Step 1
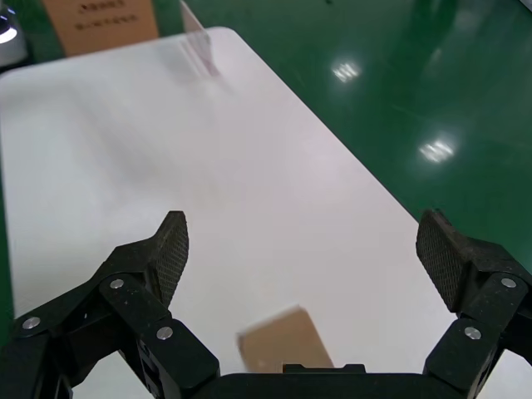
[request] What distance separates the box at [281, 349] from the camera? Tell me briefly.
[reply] 8.8 inches.
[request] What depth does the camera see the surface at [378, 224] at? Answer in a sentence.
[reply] The surface at [378, 224] sits about 20.8 inches away.
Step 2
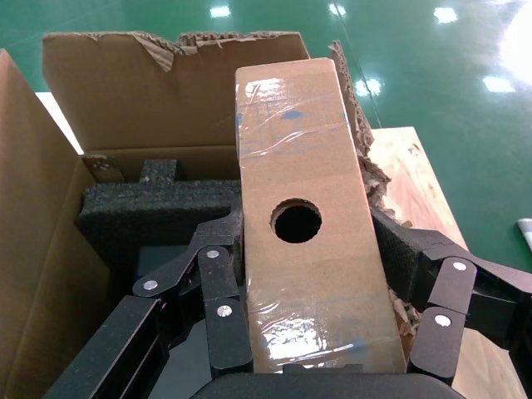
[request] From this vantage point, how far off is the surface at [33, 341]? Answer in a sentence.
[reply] The depth is 13.4 inches.
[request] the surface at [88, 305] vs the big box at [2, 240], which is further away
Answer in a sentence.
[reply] The surface at [88, 305] sits farther back.
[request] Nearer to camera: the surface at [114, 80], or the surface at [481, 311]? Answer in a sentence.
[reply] The surface at [481, 311] is closest.
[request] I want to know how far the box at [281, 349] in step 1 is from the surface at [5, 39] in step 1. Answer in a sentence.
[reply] They're about 75.2 inches apart.
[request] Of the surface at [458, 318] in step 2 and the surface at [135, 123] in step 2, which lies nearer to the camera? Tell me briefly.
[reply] the surface at [458, 318] in step 2
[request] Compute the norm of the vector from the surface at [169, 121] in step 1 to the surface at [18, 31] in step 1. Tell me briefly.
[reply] approx 55.4 inches
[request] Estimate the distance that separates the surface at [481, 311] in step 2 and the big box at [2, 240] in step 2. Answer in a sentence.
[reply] It's about 13.9 inches.
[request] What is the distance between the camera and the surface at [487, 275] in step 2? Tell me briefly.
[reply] Roughly 4.1 inches.
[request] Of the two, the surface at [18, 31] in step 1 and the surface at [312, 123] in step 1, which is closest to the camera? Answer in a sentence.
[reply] Pretty sure it's the surface at [312, 123] in step 1.
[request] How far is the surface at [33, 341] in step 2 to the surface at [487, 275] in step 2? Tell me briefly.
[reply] Just about 15.1 inches.
